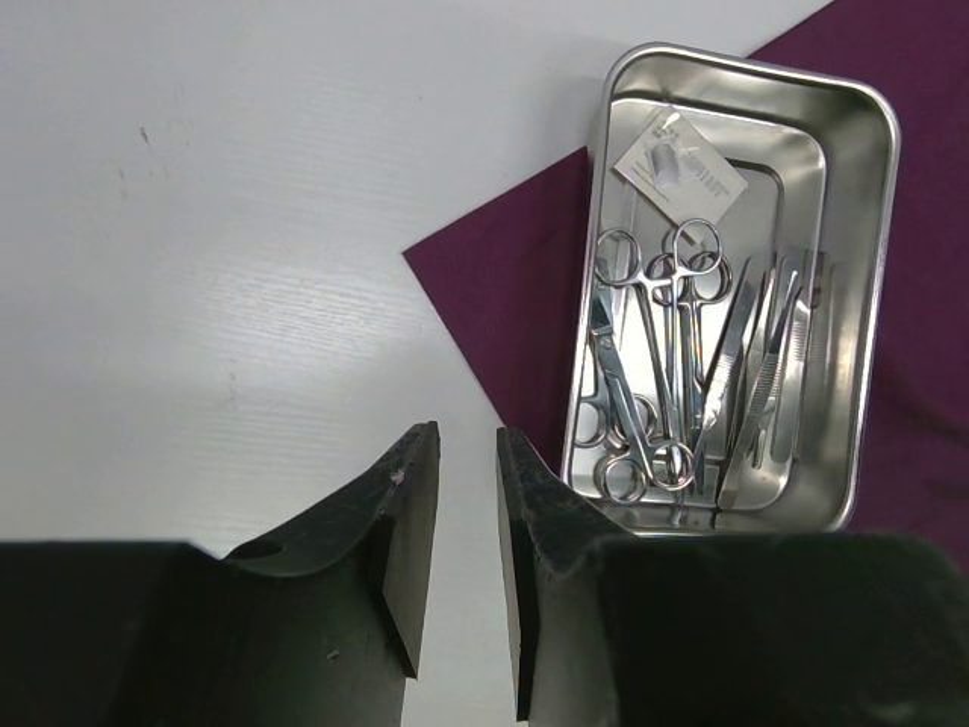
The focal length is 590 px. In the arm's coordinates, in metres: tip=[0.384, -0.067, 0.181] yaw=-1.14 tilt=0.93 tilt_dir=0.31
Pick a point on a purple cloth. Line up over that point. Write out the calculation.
Purple cloth: pixel (479, 268)
Spot straight below the gripper: (429, 411)
Error right in the picture ≈ 0.026 m
Error up in the picture ≈ 0.076 m
Picture right, in the arm's axes = (cos(yaw), sin(yaw)) = (cos(-1.14), sin(-1.14)) = (0.418, -0.909)
Picture up, in the arm's axes = (-sin(yaw), cos(yaw)) = (0.909, 0.418)
Move = error right · picture right + error up · picture up = 0.026 · (0.418, -0.909) + 0.076 · (0.909, 0.418) = (0.080, 0.008) m
Goal = tip + move = (0.384, -0.067) + (0.080, 0.008) = (0.464, -0.059) m
Length of the move = √(0.080² + 0.008²) = 0.080 m
Lined up already (within 0.02 m)? 0.080 ≥ 0.02, so no
